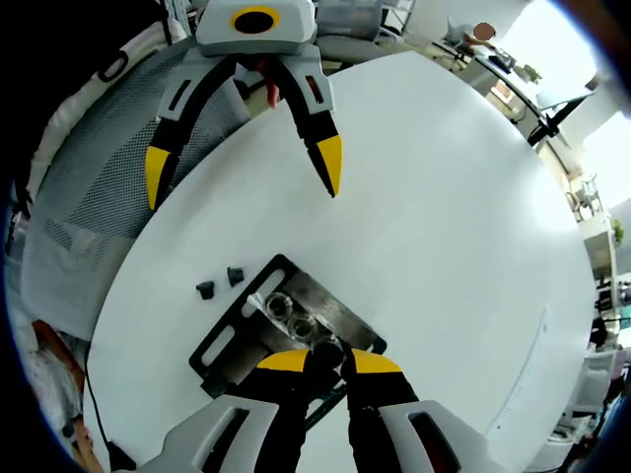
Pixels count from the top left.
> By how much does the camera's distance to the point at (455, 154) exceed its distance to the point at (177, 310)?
80 mm
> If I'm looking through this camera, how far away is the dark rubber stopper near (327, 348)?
119 mm
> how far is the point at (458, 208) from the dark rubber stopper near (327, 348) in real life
238 mm
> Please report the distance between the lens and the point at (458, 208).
232 mm
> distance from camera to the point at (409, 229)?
217 mm
